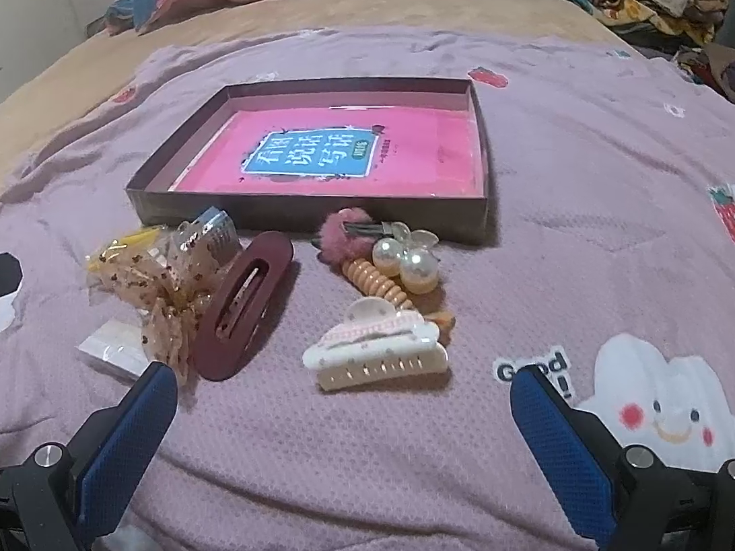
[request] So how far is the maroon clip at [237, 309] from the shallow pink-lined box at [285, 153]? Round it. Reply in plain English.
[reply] ~8 inches
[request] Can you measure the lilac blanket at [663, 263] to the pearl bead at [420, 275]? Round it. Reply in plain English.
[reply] My estimate is 8 inches.
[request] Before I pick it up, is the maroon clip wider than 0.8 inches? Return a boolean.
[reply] True
